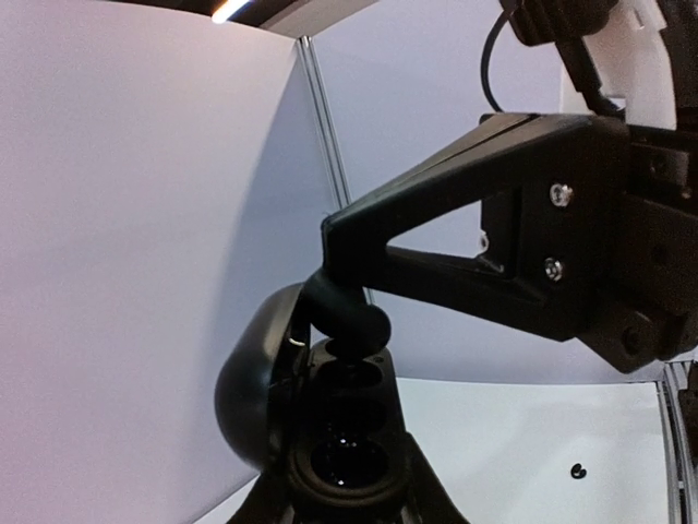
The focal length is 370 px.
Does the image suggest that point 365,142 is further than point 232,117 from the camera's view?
Yes

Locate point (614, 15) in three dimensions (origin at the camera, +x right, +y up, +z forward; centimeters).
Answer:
(8.3, 7.5, 7.7)

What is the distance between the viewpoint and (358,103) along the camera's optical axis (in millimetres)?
868

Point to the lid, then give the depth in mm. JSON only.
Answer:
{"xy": [245, 382], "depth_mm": 82}

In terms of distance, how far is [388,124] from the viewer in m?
0.838

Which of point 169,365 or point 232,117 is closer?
point 169,365

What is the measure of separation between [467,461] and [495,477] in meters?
0.068

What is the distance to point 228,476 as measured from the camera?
596 mm

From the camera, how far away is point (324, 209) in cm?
91.5

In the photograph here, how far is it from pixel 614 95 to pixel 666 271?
6.0 centimetres

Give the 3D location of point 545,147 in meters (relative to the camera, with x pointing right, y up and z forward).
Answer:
(0.049, 0.026, 0.079)

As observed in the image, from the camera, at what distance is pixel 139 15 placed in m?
0.510

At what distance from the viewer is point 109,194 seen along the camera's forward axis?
0.489 m

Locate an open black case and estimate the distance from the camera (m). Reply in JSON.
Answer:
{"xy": [328, 420], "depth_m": 0.082}

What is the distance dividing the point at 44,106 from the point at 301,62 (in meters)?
0.657

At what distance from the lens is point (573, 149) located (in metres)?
0.077

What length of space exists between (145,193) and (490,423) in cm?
74.8

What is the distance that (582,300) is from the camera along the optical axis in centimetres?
8.9

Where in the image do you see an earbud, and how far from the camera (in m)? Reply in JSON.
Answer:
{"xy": [364, 325], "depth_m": 0.099}

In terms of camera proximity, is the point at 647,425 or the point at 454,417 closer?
the point at 647,425
